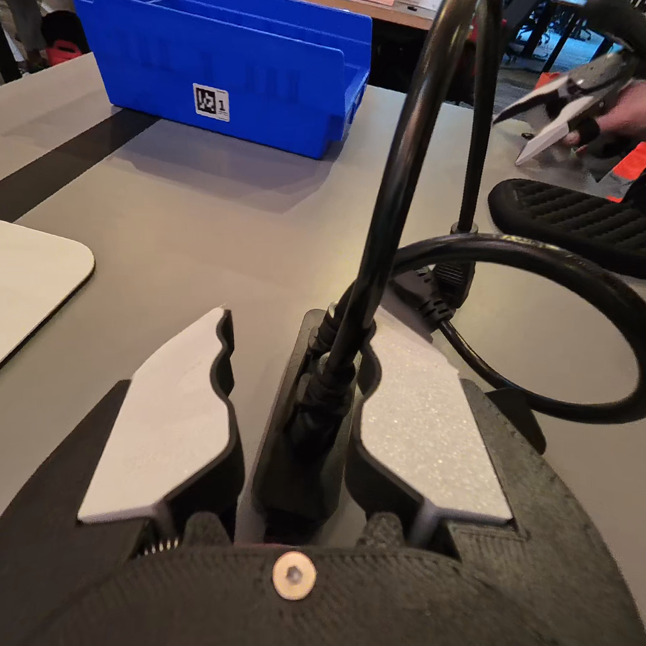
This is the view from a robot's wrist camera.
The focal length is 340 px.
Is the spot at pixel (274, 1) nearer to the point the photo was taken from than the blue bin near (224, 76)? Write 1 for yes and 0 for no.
0
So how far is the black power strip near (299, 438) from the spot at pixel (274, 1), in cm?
about 57.7 centimeters
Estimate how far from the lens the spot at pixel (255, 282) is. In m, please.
about 0.242 meters
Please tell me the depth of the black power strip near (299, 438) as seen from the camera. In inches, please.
about 5.7 inches
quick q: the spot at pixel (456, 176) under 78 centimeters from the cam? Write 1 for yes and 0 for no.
1
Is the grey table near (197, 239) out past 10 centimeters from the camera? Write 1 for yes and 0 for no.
1
